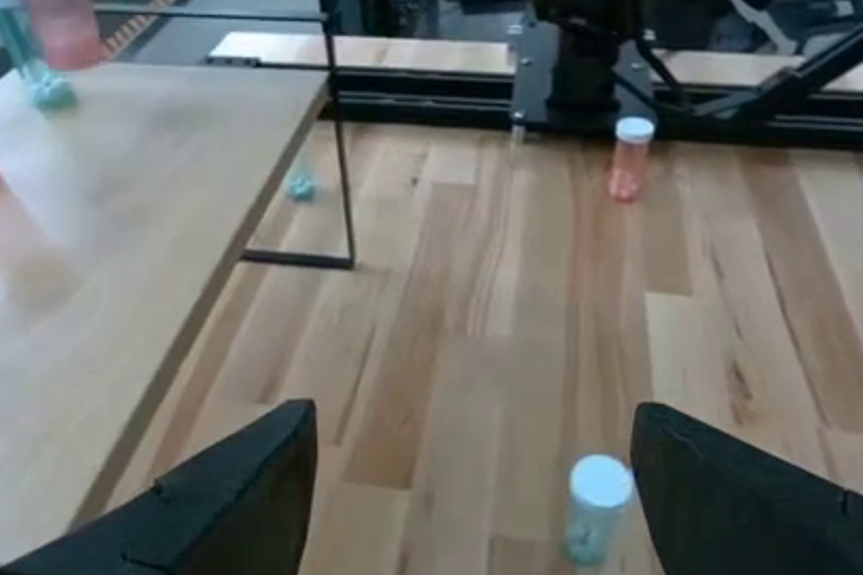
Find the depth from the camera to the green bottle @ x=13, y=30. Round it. 35 centimetres
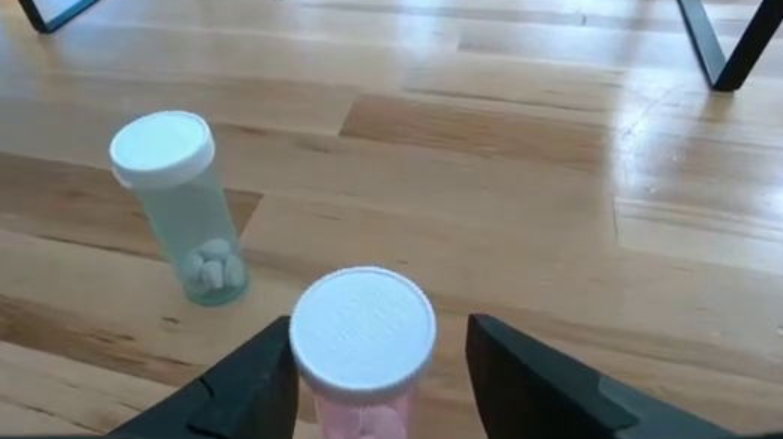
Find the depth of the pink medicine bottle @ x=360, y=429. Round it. 10 centimetres
